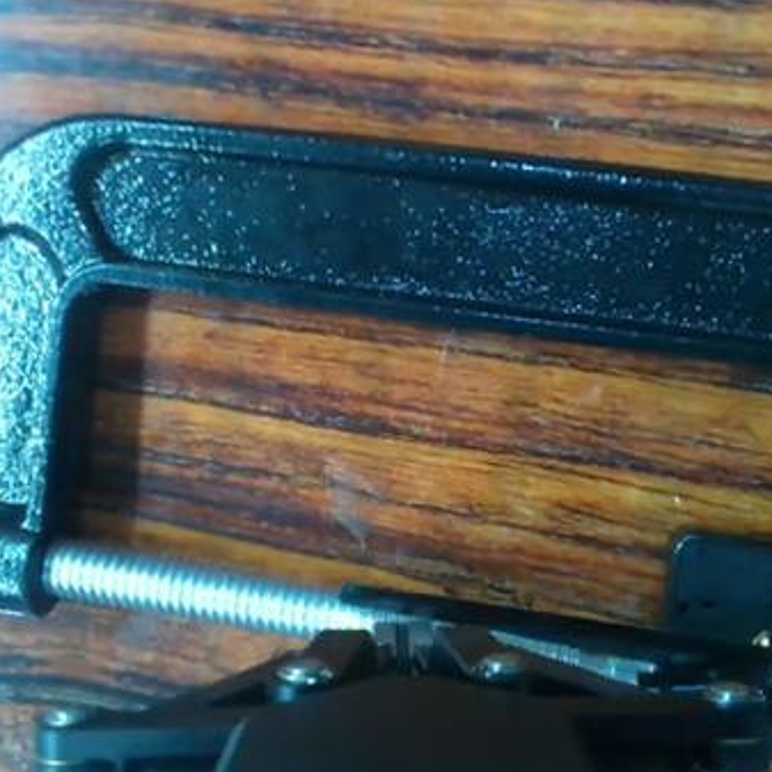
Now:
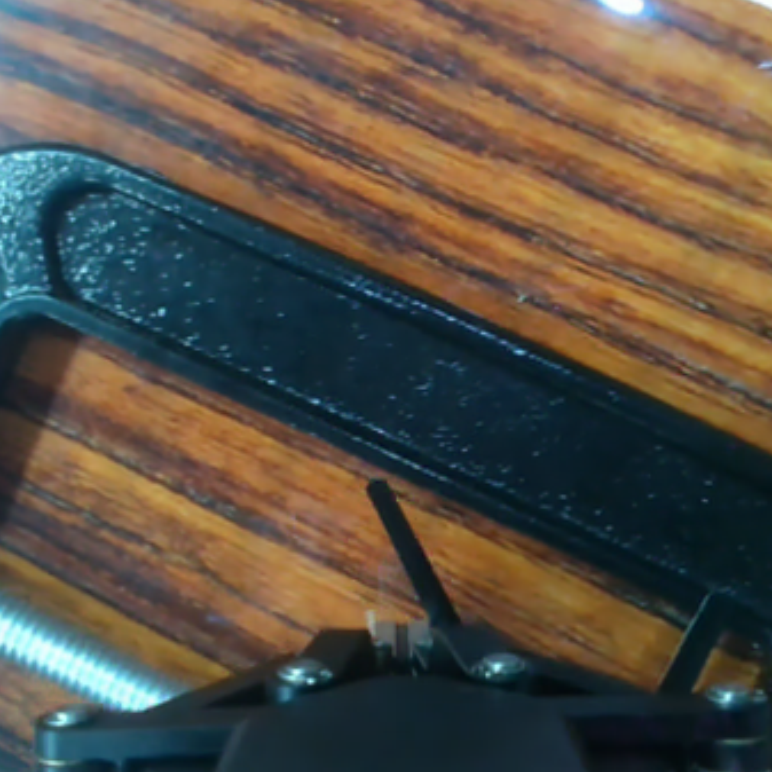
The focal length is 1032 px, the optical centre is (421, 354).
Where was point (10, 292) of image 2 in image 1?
[68, 272]
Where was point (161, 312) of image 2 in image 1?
[213, 248]
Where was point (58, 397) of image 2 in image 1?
[147, 363]
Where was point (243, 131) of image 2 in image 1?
[235, 50]
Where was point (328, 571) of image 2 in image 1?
[452, 450]
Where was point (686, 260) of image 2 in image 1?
[711, 28]
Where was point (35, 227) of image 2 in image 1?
[70, 203]
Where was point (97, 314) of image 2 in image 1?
[154, 267]
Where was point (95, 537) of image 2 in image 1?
[224, 483]
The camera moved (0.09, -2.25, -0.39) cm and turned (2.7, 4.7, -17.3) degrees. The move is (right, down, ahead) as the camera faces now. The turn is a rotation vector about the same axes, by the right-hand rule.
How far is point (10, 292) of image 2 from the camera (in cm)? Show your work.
Same point in image 1: (68, 272)
Lens distortion: small
Corrected for the turn = (68, 272) rotated by (-2.7, -4.7, 17.3) degrees = (8, 202)
Disparity in y = 202 - 292 = -90 px
Pixels from centre = 202 - 354 = -152 px
Depth = (focal length * move down - pixels from centre * move ahead) / disparity = (1032 * (-2.25) - (-152) * (-0.39)) / (-90) = (-2322 - 59.28) / (-90) = -2381.28 / (-90) = 26.5 cm
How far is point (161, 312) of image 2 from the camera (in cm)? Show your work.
Same point in image 1: (213, 248)
Lens distortion: small
Corrected for the turn = (213, 248) rotated by (-2.7, -4.7, 17.3) degrees = (160, 224)
Disparity in y = 224 - 312 = -88 px
Pixels from centre = 224 - 354 = -130 px
Depth = (focal length * move down - pixels from centre * move ahead) / disparity = (1032 * (-2.25) - (-130) * (-0.39)) / (-88) = (-2322 - 50.7) / (-88) = -2372.7 / (-88) = 27.0 cm
